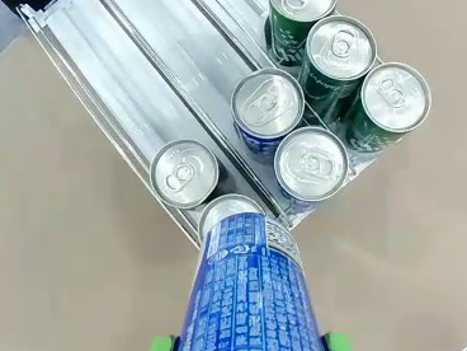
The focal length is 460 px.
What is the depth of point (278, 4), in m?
0.32
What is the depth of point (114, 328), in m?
0.46
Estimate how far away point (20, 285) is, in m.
0.46
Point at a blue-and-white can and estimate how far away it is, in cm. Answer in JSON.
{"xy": [267, 99], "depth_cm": 31.3}
